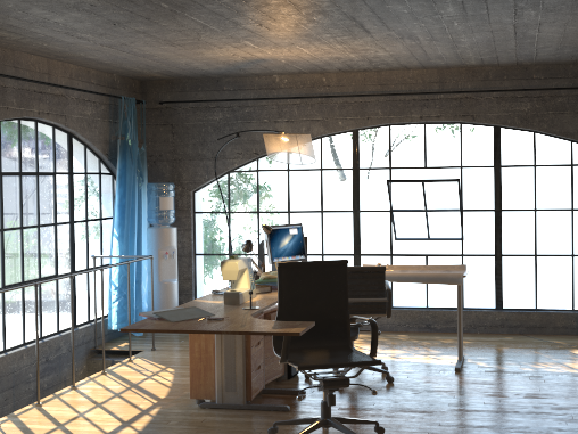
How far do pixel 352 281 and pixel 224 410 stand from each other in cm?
141

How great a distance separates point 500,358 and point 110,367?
3171 mm

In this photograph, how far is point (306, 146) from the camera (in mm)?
7928

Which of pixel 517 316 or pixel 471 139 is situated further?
pixel 471 139

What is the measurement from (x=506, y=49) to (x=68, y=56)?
355 cm

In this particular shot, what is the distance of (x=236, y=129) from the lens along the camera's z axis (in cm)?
1002

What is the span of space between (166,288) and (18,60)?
303 centimetres

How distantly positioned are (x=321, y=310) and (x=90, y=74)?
13.4 ft

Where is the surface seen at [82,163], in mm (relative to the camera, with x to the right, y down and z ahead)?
(-6221, -1614, 30167)

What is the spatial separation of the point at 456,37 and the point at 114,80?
3.65m

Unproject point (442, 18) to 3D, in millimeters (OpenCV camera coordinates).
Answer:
(987, -1279, 6478)

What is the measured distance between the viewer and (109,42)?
734 cm

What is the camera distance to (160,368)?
803 centimetres

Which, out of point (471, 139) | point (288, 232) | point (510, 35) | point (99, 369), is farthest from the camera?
point (471, 139)

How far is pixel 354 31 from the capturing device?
6.97 metres

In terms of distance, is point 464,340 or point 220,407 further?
point 464,340

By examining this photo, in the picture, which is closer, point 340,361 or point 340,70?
point 340,361

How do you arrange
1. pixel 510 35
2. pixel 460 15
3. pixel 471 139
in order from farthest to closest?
pixel 471 139 > pixel 510 35 > pixel 460 15

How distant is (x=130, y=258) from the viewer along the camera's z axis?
350 inches

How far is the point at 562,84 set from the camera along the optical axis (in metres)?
9.30

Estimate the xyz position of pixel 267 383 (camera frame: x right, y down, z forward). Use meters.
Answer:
(-0.16, 1.22, 7.39)

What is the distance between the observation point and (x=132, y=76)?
9825 millimetres

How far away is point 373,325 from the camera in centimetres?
573
